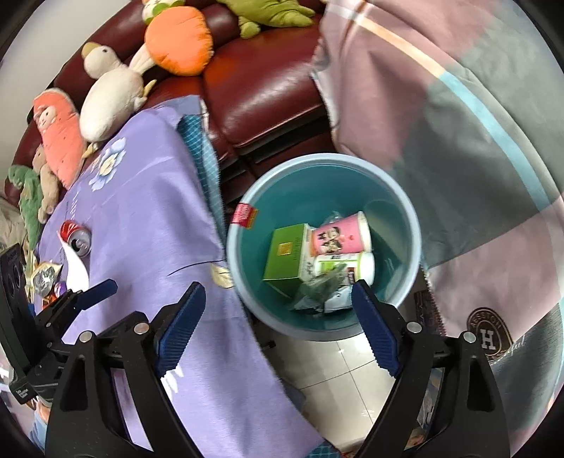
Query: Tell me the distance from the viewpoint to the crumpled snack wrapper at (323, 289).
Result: 0.301 meters
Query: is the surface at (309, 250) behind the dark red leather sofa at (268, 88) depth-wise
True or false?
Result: false
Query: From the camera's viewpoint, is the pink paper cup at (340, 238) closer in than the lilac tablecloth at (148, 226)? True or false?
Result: false
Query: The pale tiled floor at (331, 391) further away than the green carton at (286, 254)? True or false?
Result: true
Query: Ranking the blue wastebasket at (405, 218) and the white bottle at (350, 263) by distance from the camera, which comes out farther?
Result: the white bottle
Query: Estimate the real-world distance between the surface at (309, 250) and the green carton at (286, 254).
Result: 0.037 meters
